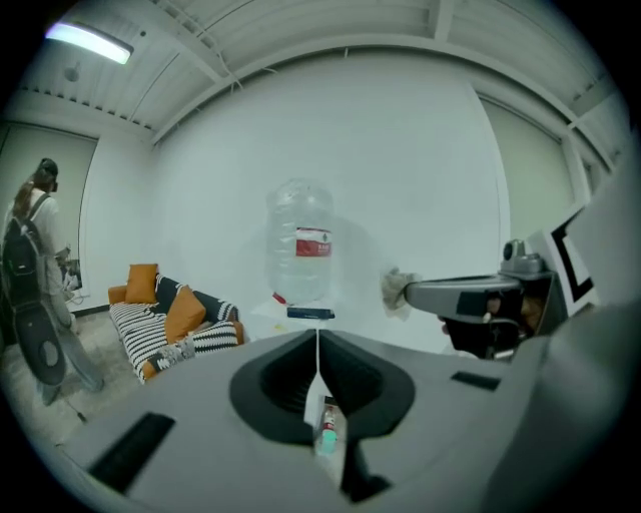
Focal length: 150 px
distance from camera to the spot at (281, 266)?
0.524m
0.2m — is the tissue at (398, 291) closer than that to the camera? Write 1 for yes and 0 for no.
1
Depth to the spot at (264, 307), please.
0.556m
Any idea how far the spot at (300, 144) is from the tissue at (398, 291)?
0.992m
